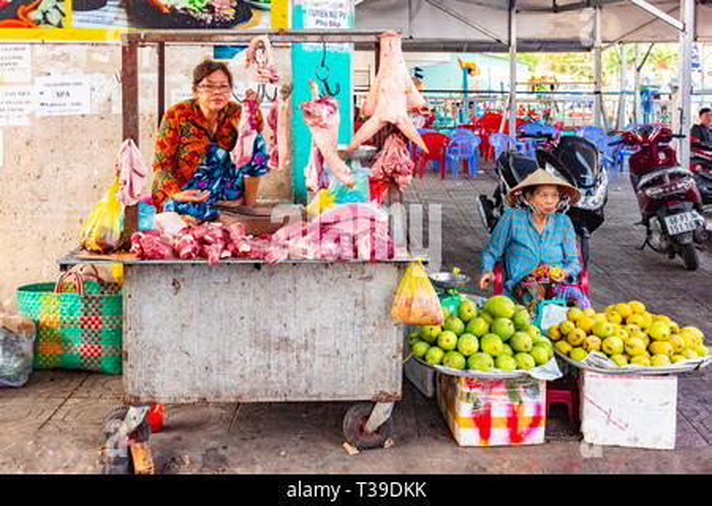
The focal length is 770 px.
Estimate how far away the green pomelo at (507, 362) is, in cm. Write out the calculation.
Edges: (494, 362), (516, 362)
Actual span ≈ 10.6 cm
Apparent span = 516 − 494 = 22 px
Distance from the camera = focal length × actual span ÷ apparent span = 770 × 10.6 ÷ 22 = 371.0 cm
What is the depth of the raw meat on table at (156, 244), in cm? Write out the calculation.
Edges: (130, 250), (173, 250)
Actual span ≈ 19.9 cm
Apparent span = 173 − 130 = 43 px
Distance from the camera = focal length × actual span ÷ apparent span = 770 × 19.9 ÷ 43 = 356.3 cm
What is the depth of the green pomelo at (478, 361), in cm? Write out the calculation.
Edges: (467, 361), (493, 361)
Actual span ≈ 13.2 cm
Apparent span = 493 − 467 = 26 px
Distance from the camera = focal length × actual span ÷ apparent span = 770 × 13.2 ÷ 26 = 390.9 cm
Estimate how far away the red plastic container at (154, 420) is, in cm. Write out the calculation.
Edges: (156, 404), (155, 432)
Actual span ≈ 15.7 cm
Apparent span = √((156 − 155)² + (432 − 404)²) = 28 px
Distance from the camera = focal length × actual span ÷ apparent span = 770 × 15.7 ÷ 28 = 431.8 cm
